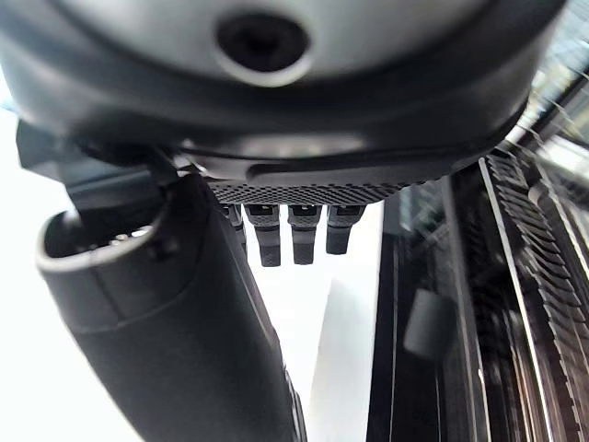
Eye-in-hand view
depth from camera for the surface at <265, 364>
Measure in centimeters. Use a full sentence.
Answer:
Looking through the camera, the surface at <265, 364> is about 7.5 cm away.
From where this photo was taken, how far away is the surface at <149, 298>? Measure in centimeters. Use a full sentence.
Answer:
The surface at <149, 298> appears at a camera distance of 5.1 cm.
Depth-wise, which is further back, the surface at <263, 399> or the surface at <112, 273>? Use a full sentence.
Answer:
Comparing the surface at <112, 273> and the surface at <263, 399>, the more distant object is the surface at <263, 399>.
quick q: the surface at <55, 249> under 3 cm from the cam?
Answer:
no
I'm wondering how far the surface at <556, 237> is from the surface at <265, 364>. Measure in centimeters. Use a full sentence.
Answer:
As the crow flies, the surface at <265, 364> to the surface at <556, 237> is 42.6 cm.
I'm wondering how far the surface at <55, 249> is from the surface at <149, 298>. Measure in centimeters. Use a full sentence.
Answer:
As the crow flies, the surface at <149, 298> to the surface at <55, 249> is 1.9 cm.
